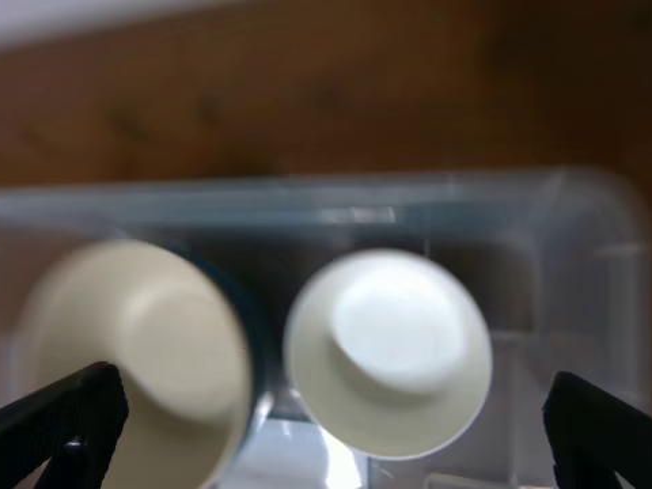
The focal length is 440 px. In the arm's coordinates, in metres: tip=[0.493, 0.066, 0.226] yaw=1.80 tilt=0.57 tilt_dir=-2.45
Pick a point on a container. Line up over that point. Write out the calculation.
Container: pixel (537, 235)
Spot straight below the gripper: (416, 317)
Offset right in the picture ≈ 0.079 m
Offset up in the picture ≈ 0.054 m
Picture right, in the arm's axes = (cos(yaw), sin(yaw)) = (cos(1.80), sin(1.80)) = (-0.227, 0.974)
Picture up, in the arm's axes = (-sin(yaw), cos(yaw)) = (-0.974, -0.227)
Move = offset right × picture right + offset up × picture up = 0.079 × (-0.227, 0.974) + 0.054 × (-0.974, -0.227) = (-0.071, 0.065) m
Goal = tip + move = (0.493, 0.066) + (-0.071, 0.065) = (0.422, 0.131) m
Length of the move = √((-0.071)² + 0.065²) = 0.096 m
Already lined up (within 0.02 m)? 0.096 ≥ 0.02, so no
